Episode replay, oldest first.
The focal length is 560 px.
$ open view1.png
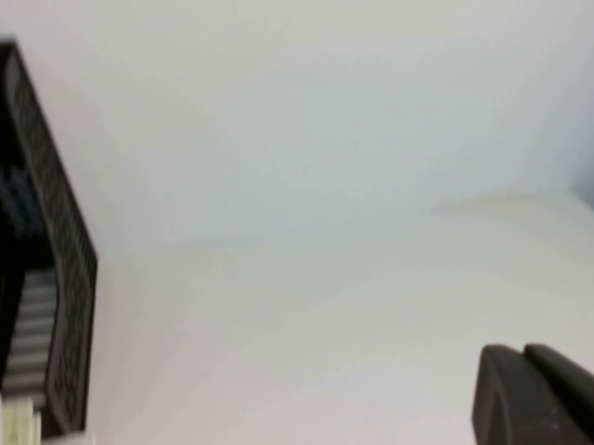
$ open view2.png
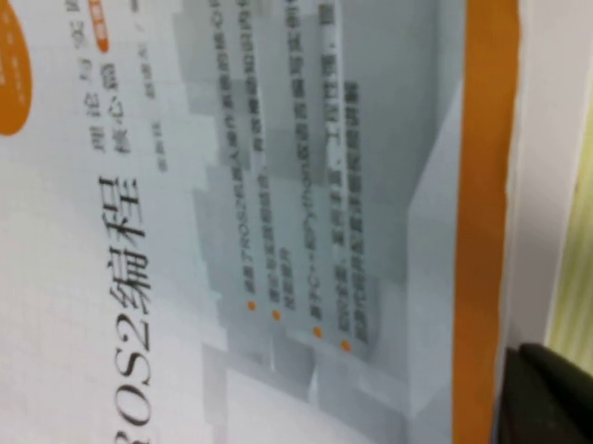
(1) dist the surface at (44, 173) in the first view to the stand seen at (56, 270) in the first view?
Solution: roughly 0.082 m
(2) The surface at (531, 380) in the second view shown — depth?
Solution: 0.097 m from the camera.
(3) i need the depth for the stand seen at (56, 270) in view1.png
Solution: 0.454 m.
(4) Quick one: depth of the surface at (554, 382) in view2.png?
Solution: It's 0.097 m away.
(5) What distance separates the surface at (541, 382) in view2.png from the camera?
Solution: About 0.097 m.
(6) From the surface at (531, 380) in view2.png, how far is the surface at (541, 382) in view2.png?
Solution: It comes to 0.002 m.
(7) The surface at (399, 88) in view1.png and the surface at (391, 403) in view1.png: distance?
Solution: My estimate is 0.311 m.
